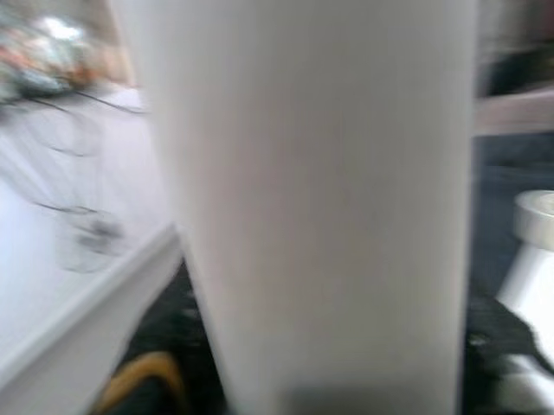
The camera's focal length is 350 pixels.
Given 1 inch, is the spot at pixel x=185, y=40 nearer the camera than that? no
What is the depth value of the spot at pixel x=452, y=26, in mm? 43 millimeters
